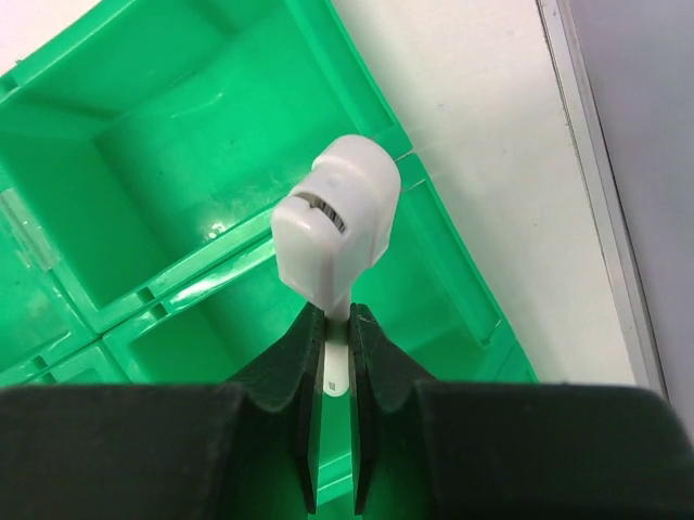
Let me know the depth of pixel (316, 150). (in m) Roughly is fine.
0.26 m
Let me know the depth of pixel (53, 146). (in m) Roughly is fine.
0.23 m
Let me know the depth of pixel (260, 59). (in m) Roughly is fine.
0.24 m
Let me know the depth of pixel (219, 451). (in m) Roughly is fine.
0.03 m
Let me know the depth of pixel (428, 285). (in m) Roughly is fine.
0.26 m
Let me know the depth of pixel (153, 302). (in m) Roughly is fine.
0.20 m
